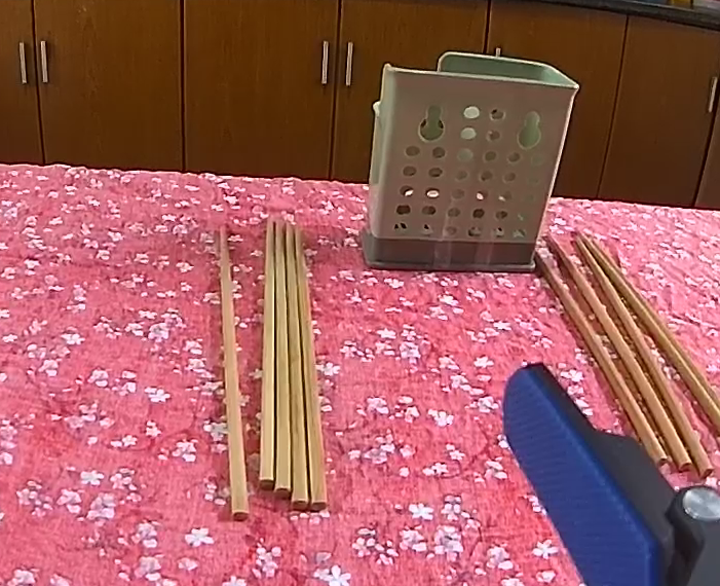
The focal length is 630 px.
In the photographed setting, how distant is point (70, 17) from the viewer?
1.305m

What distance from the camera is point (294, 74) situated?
147.0cm

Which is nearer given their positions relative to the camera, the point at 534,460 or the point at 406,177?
the point at 534,460

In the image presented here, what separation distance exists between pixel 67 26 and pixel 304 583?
148.7 centimetres

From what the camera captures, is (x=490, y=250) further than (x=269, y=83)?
No

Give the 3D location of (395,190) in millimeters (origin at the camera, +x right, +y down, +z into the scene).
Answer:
(25, -68, 422)

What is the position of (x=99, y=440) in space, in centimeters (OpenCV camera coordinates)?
(-12.1, 7.4, 27.7)

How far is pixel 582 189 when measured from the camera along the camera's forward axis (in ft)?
5.749

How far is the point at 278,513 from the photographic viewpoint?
26.0cm

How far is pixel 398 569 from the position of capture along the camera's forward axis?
0.795ft

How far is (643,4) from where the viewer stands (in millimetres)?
1491

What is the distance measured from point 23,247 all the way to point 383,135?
0.893 feet

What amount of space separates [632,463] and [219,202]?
1.535 ft

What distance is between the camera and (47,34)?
4.313 feet

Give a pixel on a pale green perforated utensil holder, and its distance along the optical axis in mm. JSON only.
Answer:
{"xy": [466, 171], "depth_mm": 417}

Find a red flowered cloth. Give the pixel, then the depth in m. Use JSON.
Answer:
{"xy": [64, 352], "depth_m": 0.325}

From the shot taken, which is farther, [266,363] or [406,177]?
[406,177]

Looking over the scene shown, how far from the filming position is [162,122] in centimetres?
148.9

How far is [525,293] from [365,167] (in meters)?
1.234
